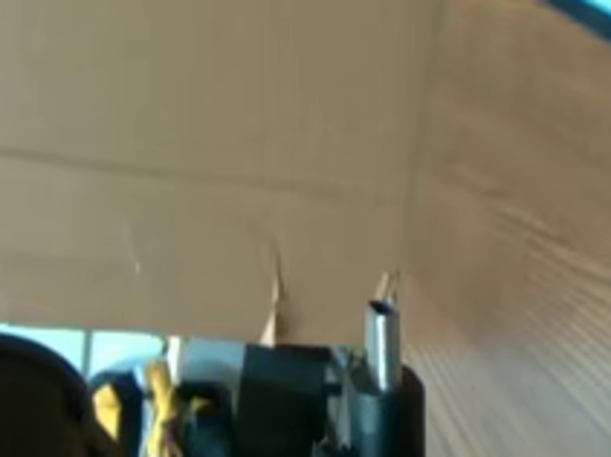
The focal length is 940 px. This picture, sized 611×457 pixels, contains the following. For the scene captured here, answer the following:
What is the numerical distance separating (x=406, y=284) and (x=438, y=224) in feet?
0.310

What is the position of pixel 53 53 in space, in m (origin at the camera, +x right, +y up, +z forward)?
(-0.197, 0.140, 0.767)

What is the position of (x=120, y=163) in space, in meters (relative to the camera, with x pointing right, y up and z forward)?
(-0.151, 0.056, 0.807)

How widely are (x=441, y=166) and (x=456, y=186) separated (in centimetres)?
4.7

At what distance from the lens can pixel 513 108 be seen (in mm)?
657

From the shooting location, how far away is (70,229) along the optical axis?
2.676ft

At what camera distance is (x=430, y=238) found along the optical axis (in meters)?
0.810

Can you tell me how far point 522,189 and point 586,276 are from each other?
110 millimetres

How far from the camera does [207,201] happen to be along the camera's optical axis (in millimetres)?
834

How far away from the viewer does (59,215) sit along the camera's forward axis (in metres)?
0.809

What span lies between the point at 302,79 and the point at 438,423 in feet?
1.025

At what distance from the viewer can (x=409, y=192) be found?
0.873m

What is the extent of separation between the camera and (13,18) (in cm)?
75.4

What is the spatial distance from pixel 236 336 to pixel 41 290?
173 mm

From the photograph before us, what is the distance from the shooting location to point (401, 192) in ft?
2.861

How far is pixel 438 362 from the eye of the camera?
0.765 meters

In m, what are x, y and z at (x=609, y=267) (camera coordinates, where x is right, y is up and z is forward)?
(0.172, -0.022, 0.517)
